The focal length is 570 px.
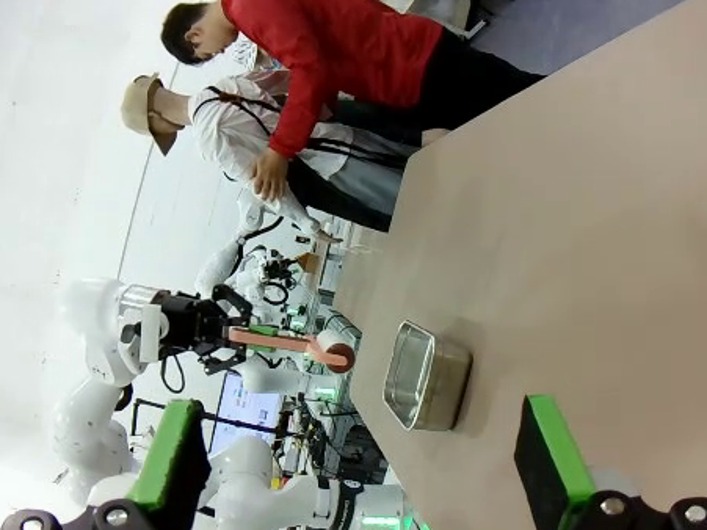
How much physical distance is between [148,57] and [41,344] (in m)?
2.543

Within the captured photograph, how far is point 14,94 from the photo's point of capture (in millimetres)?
4047

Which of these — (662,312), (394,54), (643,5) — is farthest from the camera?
(643,5)

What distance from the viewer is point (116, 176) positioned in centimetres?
430.6

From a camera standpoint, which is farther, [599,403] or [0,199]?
[0,199]

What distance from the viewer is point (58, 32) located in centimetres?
410.1

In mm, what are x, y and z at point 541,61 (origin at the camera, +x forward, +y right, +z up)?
(2770, 995, 1081)

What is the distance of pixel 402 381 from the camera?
33.15 inches

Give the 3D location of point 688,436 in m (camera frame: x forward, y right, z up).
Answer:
(0.314, 0.218, -0.113)

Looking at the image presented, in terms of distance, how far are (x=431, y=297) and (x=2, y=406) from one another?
464.5cm

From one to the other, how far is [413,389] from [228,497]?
1.722 feet

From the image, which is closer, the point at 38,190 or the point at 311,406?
the point at 311,406

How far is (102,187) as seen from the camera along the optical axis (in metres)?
4.282

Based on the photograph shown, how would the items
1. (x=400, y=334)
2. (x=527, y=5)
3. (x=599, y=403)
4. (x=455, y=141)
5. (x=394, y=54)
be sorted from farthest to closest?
(x=527, y=5), (x=394, y=54), (x=455, y=141), (x=400, y=334), (x=599, y=403)

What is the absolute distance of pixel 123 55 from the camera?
13.984 ft

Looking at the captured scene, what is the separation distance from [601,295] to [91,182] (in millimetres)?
4521

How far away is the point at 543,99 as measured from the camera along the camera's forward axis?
26.31 inches

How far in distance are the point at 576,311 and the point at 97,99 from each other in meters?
4.616

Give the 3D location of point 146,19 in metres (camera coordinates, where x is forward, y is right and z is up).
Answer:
(4.291, -1.772, 2.072)

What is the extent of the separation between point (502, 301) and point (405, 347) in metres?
0.230

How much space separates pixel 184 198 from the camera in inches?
175.19

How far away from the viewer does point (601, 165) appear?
506 mm

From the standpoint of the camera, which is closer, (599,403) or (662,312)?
(662,312)
